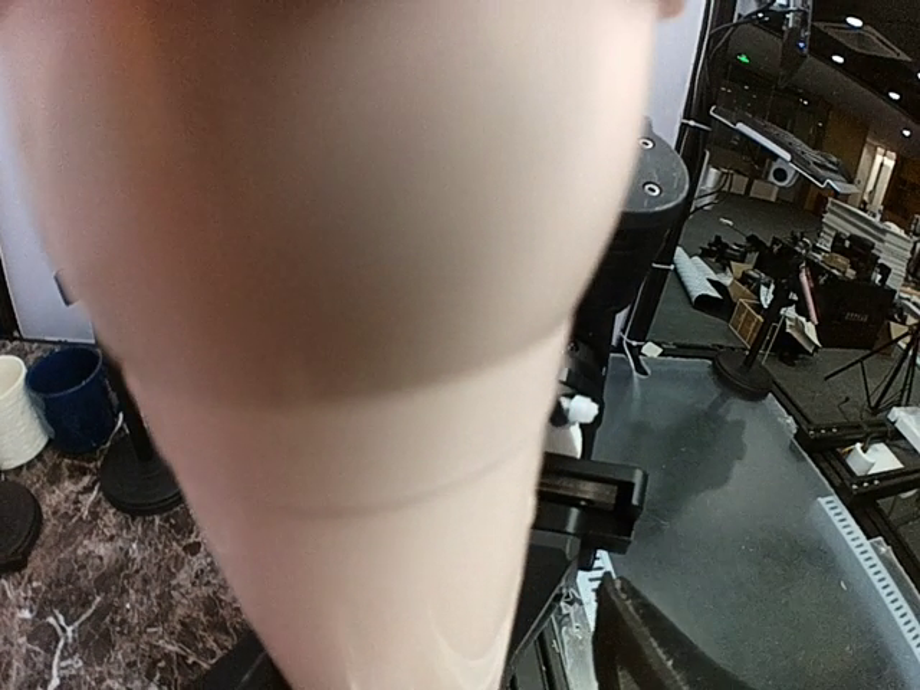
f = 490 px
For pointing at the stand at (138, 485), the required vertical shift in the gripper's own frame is down.
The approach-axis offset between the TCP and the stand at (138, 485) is 23.5 centimeters.
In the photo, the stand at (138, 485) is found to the left of the gripper.
